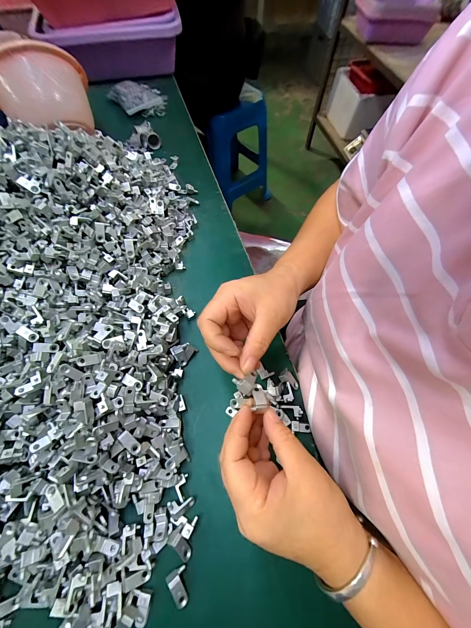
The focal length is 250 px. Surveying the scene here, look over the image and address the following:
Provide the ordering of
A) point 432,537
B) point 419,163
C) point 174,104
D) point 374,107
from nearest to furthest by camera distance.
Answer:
1. point 432,537
2. point 419,163
3. point 174,104
4. point 374,107

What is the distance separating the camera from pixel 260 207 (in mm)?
1376

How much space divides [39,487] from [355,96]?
1578 millimetres

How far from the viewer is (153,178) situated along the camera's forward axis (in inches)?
15.56

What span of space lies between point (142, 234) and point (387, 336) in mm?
298

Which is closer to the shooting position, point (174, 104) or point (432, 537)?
point (432, 537)

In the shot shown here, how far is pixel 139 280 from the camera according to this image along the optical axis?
0.319 meters

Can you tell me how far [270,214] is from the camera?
138.6 centimetres

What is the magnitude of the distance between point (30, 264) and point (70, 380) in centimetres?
15.2

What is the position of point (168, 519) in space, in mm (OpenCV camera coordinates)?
(-61, 189, 232)

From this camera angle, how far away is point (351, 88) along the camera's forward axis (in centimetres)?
110.3

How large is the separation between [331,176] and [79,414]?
164.0cm

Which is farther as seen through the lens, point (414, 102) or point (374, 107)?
point (374, 107)

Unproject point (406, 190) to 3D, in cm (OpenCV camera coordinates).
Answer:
(11.1, -8.1, 16.4)

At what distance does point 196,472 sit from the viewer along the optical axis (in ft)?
0.828

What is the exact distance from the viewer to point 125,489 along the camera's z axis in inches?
8.80

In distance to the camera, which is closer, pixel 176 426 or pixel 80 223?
pixel 176 426

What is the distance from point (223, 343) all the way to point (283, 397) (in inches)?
4.42

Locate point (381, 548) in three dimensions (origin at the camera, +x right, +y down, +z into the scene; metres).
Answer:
(0.096, 0.154, 0.166)

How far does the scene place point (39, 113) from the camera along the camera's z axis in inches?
16.12

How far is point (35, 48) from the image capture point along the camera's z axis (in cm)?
35.7

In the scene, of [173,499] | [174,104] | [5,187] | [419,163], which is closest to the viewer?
[419,163]

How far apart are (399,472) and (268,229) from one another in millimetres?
1337
